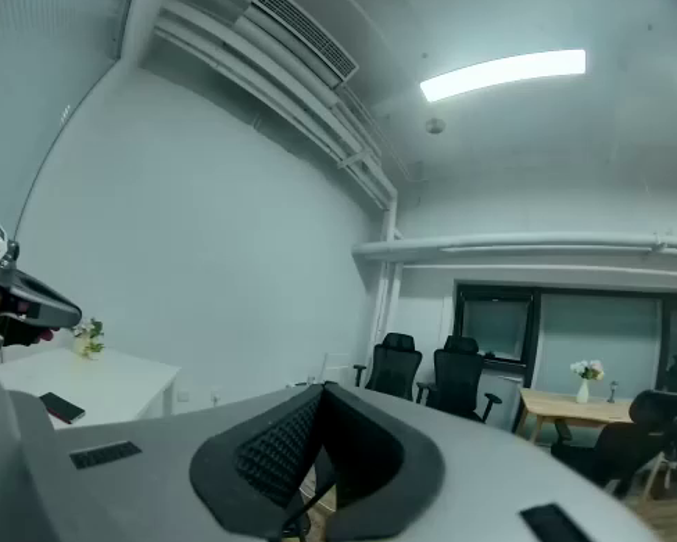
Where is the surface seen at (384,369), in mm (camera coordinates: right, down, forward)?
(510, 1060, 2102)

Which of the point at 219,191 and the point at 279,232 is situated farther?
the point at 279,232

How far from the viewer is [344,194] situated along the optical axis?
2.599 meters

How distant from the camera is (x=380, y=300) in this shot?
2624 millimetres

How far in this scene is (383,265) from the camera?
274.9cm

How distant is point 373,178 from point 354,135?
0.706 metres

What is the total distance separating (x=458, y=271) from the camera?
2.375m

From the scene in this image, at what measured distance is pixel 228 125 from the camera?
56.18 inches

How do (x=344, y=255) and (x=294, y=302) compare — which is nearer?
(x=294, y=302)

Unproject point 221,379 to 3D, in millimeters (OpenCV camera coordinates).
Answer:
(-924, 855, 1392)

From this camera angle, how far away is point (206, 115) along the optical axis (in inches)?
50.16

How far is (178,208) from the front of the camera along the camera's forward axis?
1.195 m

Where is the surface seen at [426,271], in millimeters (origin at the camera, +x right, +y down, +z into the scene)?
(1134, -5, 2591)

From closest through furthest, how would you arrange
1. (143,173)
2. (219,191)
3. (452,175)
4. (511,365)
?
(143,173) → (219,191) → (511,365) → (452,175)

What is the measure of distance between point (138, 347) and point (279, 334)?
1.154 metres

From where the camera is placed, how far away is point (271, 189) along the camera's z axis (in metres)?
1.780

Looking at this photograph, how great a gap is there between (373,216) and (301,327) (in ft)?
6.569

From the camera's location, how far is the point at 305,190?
209.8 cm

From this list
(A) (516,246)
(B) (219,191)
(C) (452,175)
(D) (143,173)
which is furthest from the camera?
(C) (452,175)

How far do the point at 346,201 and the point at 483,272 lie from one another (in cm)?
189.0

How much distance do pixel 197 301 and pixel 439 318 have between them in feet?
8.076

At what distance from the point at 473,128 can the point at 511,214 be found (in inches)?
41.14

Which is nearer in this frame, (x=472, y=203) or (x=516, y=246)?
(x=516, y=246)
